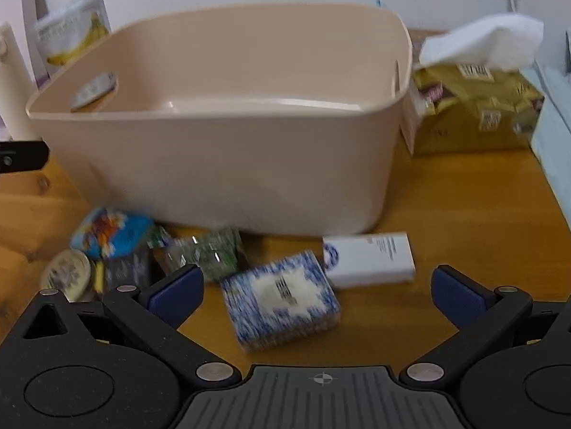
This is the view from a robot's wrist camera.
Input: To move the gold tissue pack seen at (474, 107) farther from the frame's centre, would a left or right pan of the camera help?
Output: left
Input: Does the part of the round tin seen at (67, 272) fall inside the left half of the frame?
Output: yes
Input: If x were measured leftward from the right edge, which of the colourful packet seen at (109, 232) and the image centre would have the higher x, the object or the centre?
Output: the object
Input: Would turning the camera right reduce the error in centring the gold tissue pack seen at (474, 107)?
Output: yes
